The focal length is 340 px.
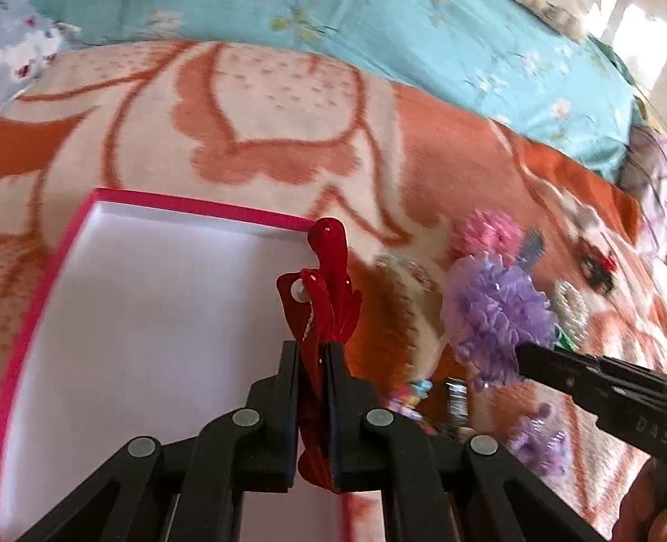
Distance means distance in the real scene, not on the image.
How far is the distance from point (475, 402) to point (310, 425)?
0.22m

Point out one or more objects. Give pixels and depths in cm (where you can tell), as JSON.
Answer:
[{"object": "pink scrunchie", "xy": [487, 234], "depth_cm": 34.1}, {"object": "red-rimmed box", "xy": [24, 338], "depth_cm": 14.6}, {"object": "purple ruffle scrunchie", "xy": [498, 316], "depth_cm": 16.9}, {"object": "red velvet bow", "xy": [327, 300]}]

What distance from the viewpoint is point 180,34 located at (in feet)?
1.16

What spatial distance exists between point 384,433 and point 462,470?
22mm

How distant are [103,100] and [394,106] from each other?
15.19 inches

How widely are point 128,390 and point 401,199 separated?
0.34m

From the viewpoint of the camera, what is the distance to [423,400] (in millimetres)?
259

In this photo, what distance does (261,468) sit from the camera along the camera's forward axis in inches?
2.64

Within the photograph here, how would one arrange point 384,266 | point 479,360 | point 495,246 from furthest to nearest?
point 495,246 → point 384,266 → point 479,360

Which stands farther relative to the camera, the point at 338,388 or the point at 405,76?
the point at 405,76

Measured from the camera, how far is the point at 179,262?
0.25 metres

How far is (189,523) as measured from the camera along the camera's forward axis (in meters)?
0.04

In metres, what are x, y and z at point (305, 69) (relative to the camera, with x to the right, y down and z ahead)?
(-0.033, -0.267, 0.392)

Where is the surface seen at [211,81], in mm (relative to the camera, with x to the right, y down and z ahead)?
(-151, -240, 363)

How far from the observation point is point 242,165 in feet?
1.08

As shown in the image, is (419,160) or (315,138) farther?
(419,160)

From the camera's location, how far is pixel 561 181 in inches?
22.20

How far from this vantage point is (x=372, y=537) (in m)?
0.17
